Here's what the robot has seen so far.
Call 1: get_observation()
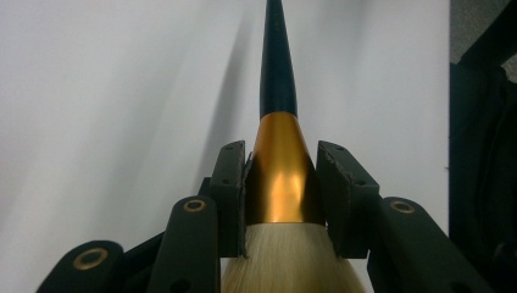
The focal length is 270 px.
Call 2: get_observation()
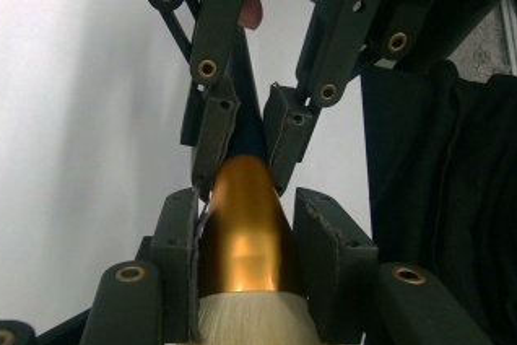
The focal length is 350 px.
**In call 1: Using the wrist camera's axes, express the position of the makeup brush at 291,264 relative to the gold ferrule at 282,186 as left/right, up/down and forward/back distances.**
Right: 0.1 cm, down: 1.7 cm and back: 1.6 cm.

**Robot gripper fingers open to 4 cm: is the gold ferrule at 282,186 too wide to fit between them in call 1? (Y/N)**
N.

